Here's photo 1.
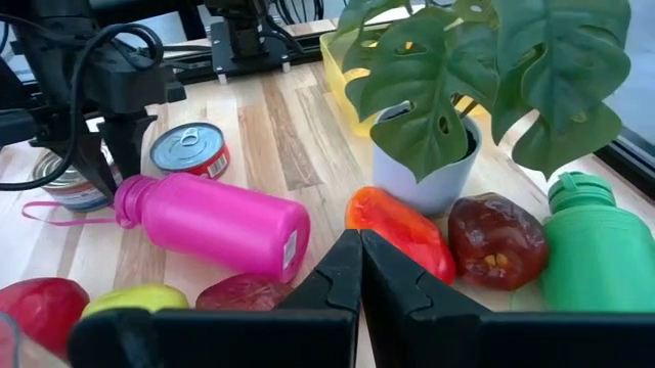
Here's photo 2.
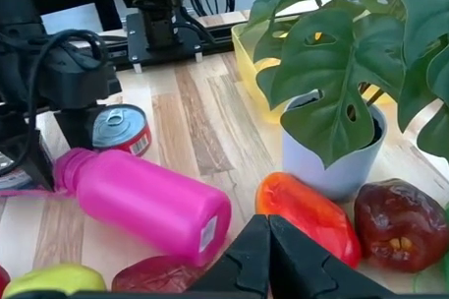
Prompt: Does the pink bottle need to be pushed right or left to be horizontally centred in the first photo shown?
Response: right

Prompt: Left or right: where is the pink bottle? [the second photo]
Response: left

